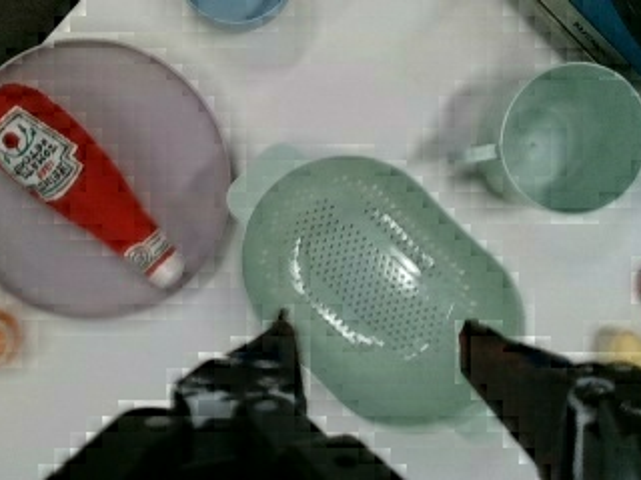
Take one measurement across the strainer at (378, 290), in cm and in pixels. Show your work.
Real size ~ 17.0 cm
Edge pixels: (308, 362), (450, 218)
Apparent size = sqrt((450 - 308)**2 + (362 - 218)**2) = 202 px
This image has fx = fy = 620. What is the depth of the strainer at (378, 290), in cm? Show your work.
Distance from the camera = focal length * real size / apparent size = 620 * 17.0 / 202 = 52.2 cm
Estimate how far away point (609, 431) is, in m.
0.111
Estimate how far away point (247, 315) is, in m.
0.575
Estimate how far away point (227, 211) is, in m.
0.569
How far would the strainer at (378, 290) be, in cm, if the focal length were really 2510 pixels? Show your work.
Distance from the camera = focal length * real size / apparent size = 2510 * 17.0 / 202 = 211.2 cm
